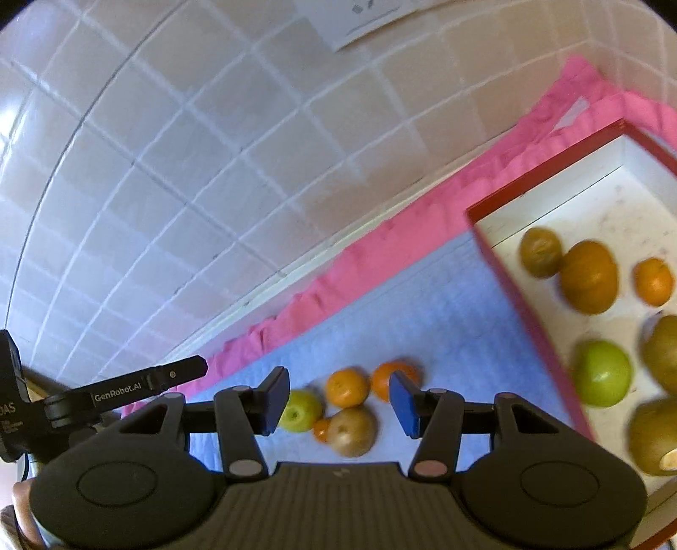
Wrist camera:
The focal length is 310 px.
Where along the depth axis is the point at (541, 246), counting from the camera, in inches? 8.6in from the camera.
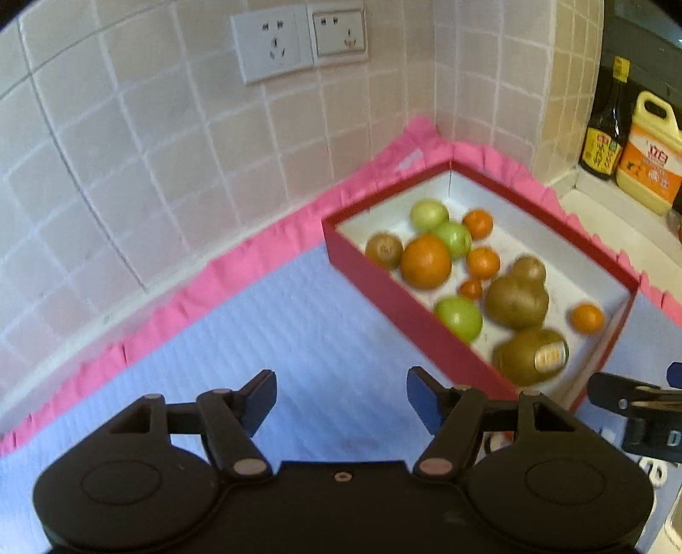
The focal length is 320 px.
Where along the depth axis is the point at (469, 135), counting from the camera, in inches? 17.2in from the camera.
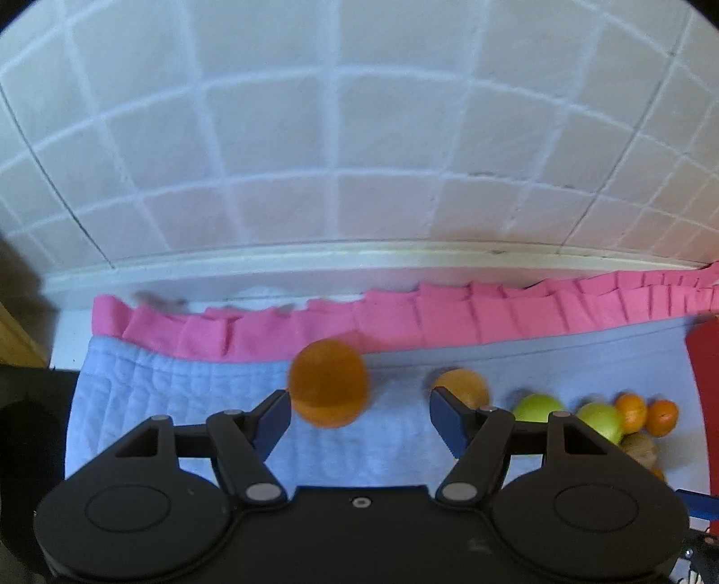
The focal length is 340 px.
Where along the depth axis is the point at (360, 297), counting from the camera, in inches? 11.9in from the camera.
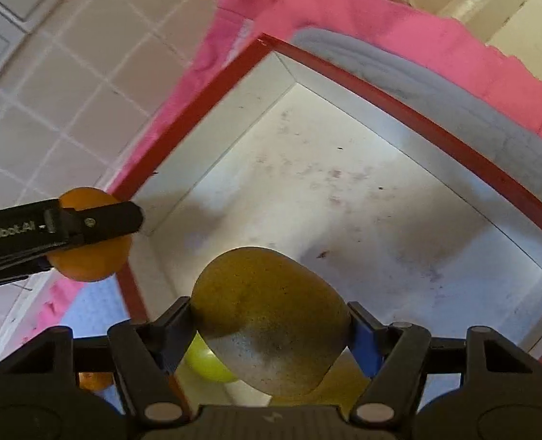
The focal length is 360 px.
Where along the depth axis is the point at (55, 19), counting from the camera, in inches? 10.2in from the camera.
